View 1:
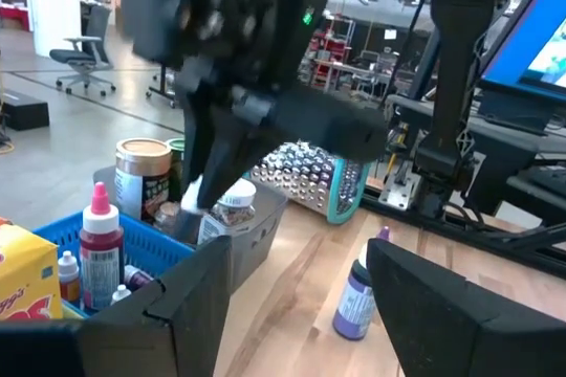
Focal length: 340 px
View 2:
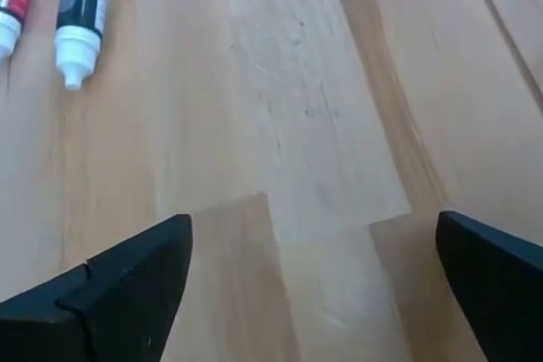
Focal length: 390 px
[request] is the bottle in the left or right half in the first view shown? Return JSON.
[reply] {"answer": "left"}
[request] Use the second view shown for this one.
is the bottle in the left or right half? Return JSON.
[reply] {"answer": "left"}
